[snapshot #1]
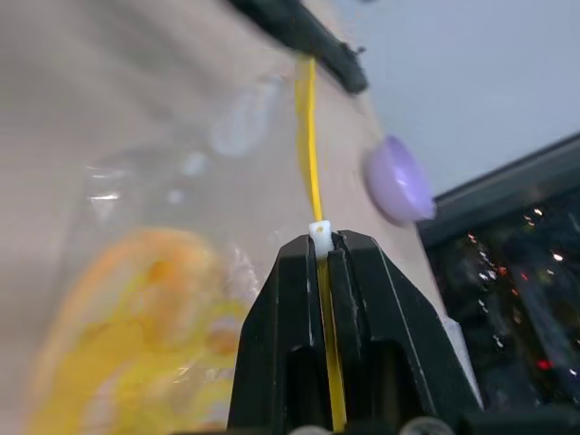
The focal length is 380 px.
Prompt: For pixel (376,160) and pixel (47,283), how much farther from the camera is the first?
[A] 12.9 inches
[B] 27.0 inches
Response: A

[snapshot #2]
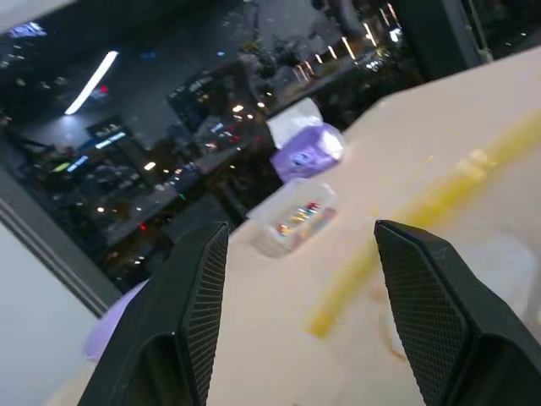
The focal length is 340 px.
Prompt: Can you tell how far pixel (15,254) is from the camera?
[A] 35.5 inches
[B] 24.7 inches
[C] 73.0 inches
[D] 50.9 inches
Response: B

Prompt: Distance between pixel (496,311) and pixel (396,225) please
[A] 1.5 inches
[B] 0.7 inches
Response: A

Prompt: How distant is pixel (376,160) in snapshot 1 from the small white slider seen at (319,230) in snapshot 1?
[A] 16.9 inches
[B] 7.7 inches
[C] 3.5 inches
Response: A

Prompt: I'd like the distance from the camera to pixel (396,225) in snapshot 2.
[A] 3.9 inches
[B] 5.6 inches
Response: A

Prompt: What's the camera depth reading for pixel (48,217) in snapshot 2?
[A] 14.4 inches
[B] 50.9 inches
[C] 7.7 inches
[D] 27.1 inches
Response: D

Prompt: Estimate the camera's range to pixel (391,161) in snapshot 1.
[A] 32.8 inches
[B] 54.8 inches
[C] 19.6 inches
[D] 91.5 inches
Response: C

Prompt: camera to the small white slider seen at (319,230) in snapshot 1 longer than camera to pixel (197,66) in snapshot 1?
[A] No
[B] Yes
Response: A

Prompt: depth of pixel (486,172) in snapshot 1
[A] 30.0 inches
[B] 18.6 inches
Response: A

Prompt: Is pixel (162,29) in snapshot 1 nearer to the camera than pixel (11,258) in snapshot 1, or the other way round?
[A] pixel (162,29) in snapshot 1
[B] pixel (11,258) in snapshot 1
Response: B

